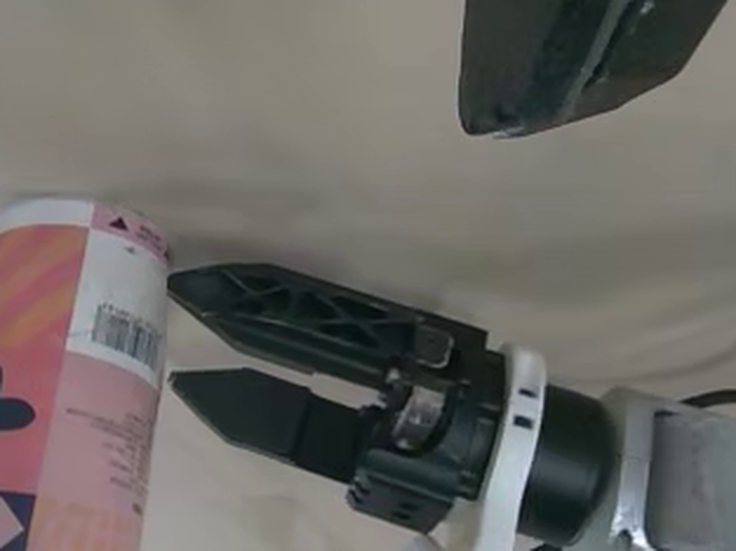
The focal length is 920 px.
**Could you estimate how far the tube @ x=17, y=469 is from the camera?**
Roughly 0.240 m.

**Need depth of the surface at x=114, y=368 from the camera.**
Roughly 0.264 m.

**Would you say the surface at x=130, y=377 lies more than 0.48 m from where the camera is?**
No.

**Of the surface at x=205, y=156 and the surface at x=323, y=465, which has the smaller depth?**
The surface at x=205, y=156.

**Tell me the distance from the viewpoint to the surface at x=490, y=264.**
Roughly 0.326 m.

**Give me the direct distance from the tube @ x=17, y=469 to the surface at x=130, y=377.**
Roughly 0.043 m.

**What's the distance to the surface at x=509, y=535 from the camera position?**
Roughly 0.280 m.

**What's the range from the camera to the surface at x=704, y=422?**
Roughly 0.303 m.

